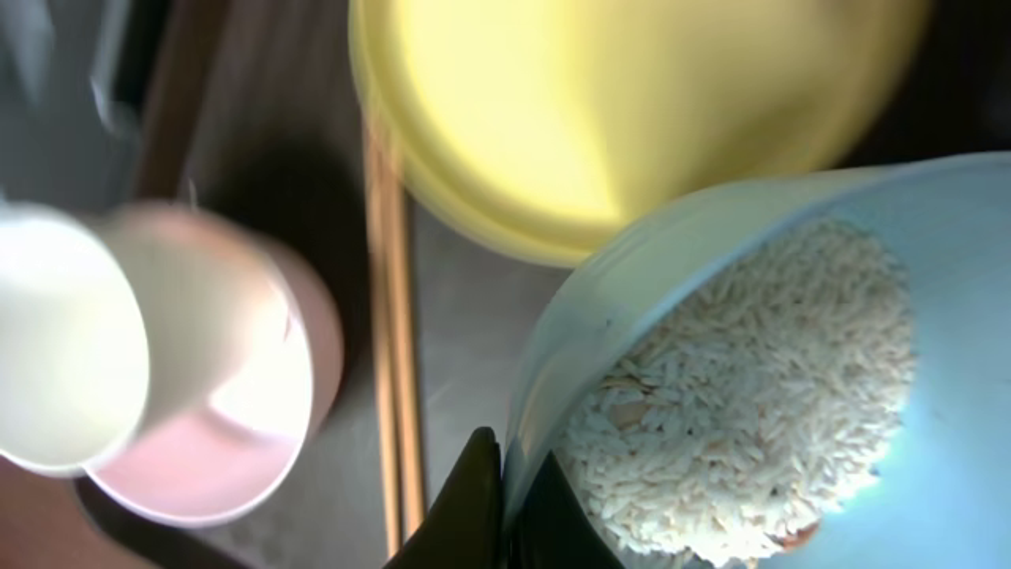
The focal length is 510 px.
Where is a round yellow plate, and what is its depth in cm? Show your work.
Pixel: (571, 109)
Opposite edges: (392, 132), (860, 132)
Size in the image = 860 - 392 = 468 px
Physical size ≈ 17.4 cm
Depth = focal length * physical size / size in the image = 510 * 17.4 / 468 = 19.0 cm
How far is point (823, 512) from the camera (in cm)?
12.3
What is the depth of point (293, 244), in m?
0.228
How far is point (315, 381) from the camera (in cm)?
19.2
